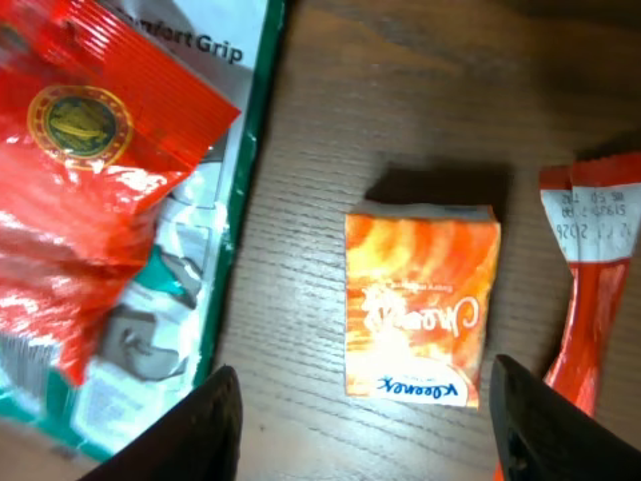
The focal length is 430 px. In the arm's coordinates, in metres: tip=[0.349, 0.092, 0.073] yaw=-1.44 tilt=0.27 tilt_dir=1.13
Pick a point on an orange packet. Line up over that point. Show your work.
Orange packet: pixel (422, 247)
Going straight down, the gripper lands at: (393, 296)
Offset right in the image ≈ 0.008 m
Offset up in the image ≈ 0.017 m
Image right, in the arm's axes = (cos(yaw), sin(yaw)) = (cos(-1.44), sin(-1.44)) = (0.130, -0.991)
Image up, in the arm's axes = (-sin(yaw), cos(yaw)) = (0.991, 0.130)
Move = offset right × image right + offset up × image up = 0.008 × (0.130, -0.991) + 0.017 × (0.991, 0.130) = (0.018, -0.006) m
Goal = tip + move = (0.349, 0.092) + (0.018, -0.006) = (0.367, 0.086) m
Distance to move = √(0.018² + (-0.006)²) = 0.019 m
Lined up before the move (within 0.02 m)? 0.019 < 0.02, so yes
